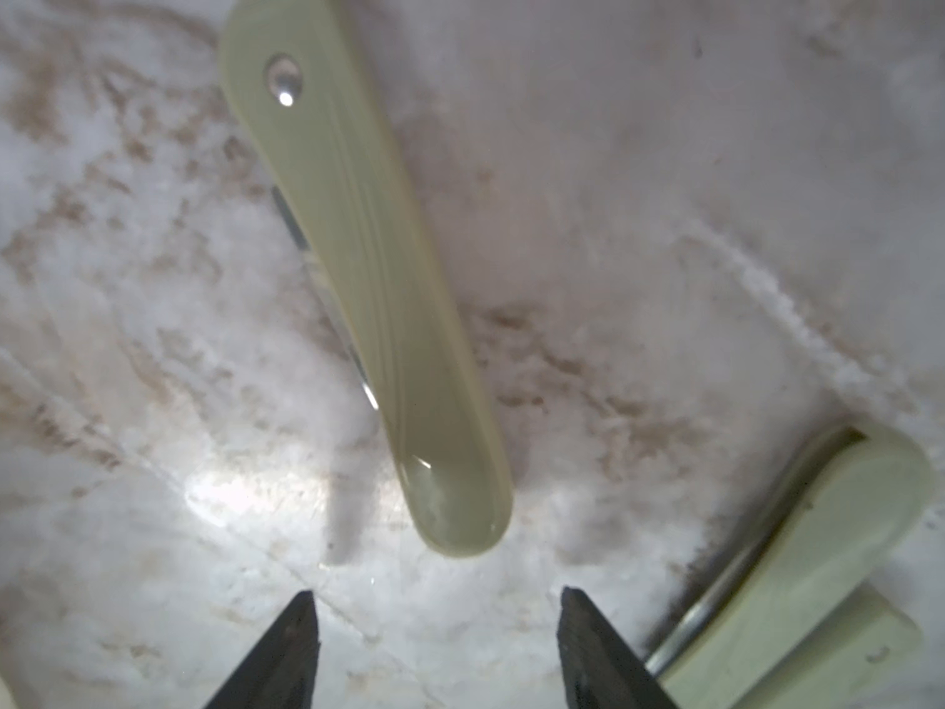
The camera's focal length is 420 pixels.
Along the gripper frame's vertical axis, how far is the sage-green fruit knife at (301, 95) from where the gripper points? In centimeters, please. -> up: 9.5 centimeters
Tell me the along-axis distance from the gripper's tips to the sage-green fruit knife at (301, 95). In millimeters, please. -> 18 millimeters
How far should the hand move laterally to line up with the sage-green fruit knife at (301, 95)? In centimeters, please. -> left: 2.4 centimeters
